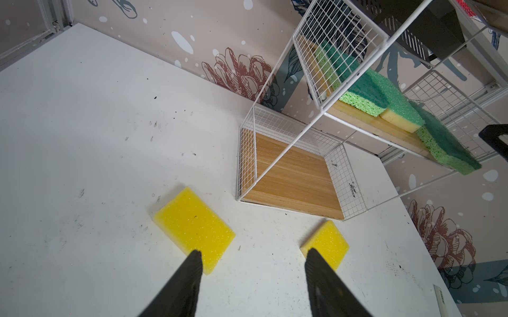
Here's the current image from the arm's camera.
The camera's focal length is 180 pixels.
To drag a selection box from the center of the bright yellow foam sponge at x=186, y=219 to the center of the green sponge at x=447, y=150 in top-origin pixel coordinates, would the y displacement be positive or negative? Format: JSON

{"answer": "negative"}

If the gripper needs to retreat from the bright yellow foam sponge at x=186, y=219, does it go right or left from the camera's viewpoint? Format: JSON

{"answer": "right"}

To centre the green sponge at x=447, y=150 in the frame, would a right or left pan of the camera help? Format: JSON

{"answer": "right"}

To make the bright yellow foam sponge at x=186, y=219 bump the green sponge at x=447, y=150 by a sideways shove, should the shove go leftward or rightward, as the camera sees it? Format: JSON

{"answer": "rightward"}

